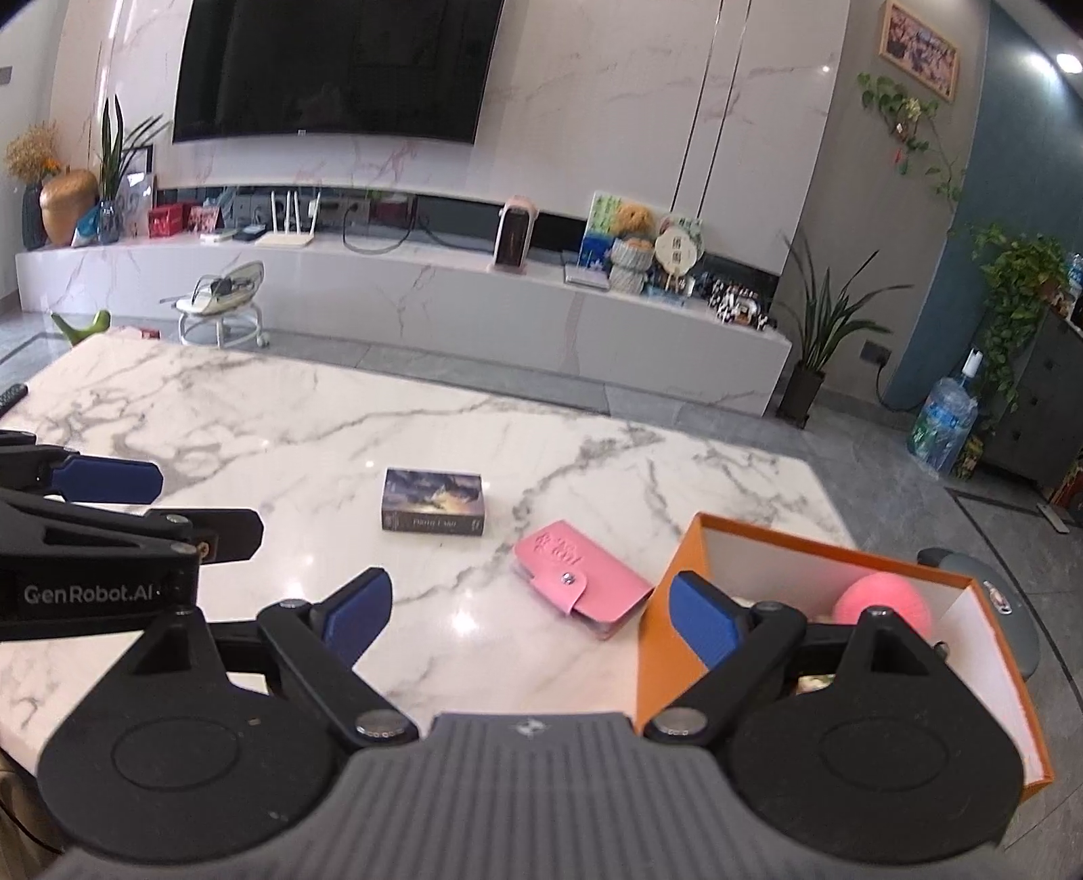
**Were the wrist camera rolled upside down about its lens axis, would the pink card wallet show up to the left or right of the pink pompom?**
Right.

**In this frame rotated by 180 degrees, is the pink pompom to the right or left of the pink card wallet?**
Left.

